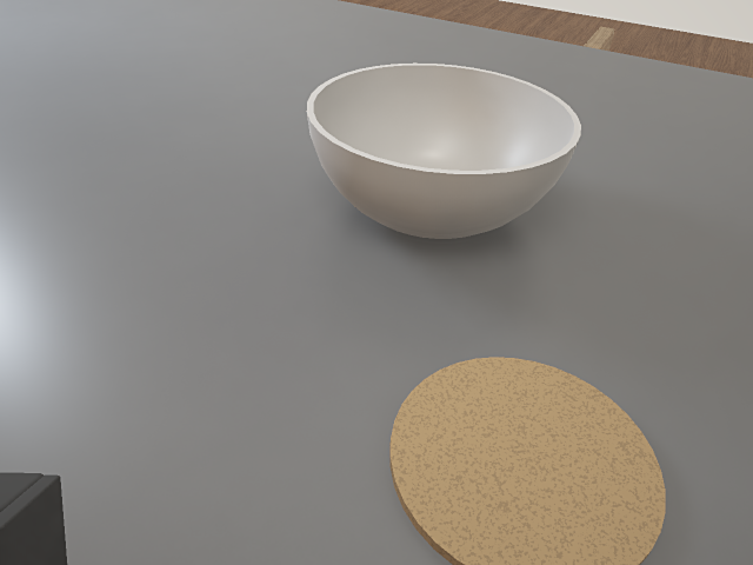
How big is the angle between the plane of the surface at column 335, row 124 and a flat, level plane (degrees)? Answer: 70
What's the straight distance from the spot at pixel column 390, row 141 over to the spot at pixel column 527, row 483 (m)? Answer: 0.211
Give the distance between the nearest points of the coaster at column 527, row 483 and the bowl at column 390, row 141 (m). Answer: 0.061
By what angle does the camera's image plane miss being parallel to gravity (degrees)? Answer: 39
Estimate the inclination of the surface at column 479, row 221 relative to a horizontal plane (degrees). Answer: 60
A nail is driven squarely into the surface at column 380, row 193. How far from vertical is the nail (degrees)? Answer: 73
